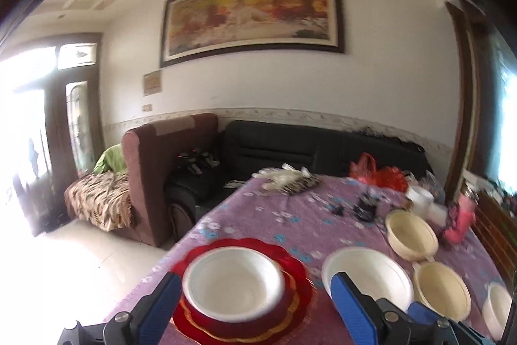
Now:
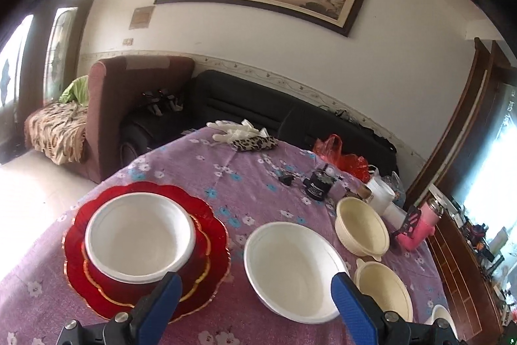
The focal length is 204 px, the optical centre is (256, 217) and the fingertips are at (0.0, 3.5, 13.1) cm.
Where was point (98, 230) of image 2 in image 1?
[195, 285]
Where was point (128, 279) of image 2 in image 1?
[231, 319]
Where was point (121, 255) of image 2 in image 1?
[220, 301]
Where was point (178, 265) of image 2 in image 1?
[275, 302]
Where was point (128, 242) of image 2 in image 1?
[220, 290]
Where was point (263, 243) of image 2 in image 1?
[336, 270]
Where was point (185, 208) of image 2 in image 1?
[266, 255]
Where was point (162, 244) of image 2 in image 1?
[251, 287]
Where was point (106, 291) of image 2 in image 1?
[213, 332]
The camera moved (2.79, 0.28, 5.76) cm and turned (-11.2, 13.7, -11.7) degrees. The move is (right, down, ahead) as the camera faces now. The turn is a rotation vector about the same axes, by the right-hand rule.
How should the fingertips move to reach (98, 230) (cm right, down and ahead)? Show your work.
In image 1: (195, 285)
Lens distortion: too large to triangulate
Depth by eye ≈ 18.6 cm
Right of the camera ≈ -18.6 cm
Down from the camera ≈ 1.5 cm
Offset = (right, down, depth) − fingertips = (-18.6, 1.5, 18.6) − (0.0, 3.5, 13.1) = (-18.6, -2.0, 5.5) cm
Between the fingers? no
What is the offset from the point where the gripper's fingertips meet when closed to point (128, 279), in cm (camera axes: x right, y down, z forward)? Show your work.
In image 1: (231, 319)
Lens distortion: too large to triangulate
Depth by eye ≈ 15.8 cm
Right of the camera ≈ -12.1 cm
Down from the camera ≈ 5.9 cm
Offset = (right, down, depth) − fingertips = (-12.1, 5.9, 15.8) − (0.0, 3.5, 13.1) = (-12.1, 2.4, 2.7) cm
Between the fingers? no
